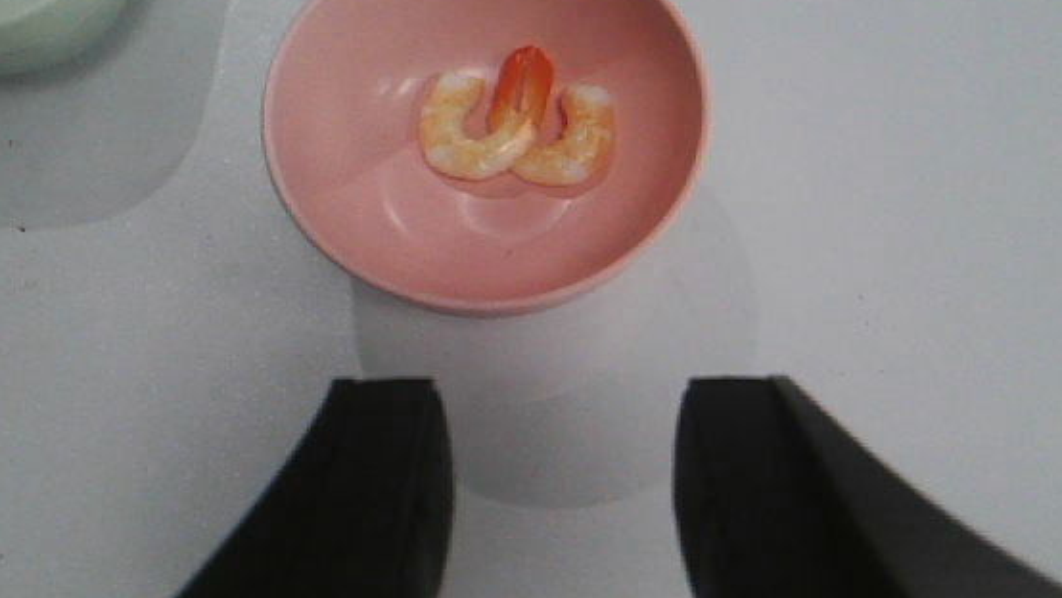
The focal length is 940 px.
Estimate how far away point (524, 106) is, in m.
0.33
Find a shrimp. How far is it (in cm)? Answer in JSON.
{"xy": [570, 160], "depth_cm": 32.8}
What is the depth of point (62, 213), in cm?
33.5
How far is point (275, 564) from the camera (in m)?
0.08
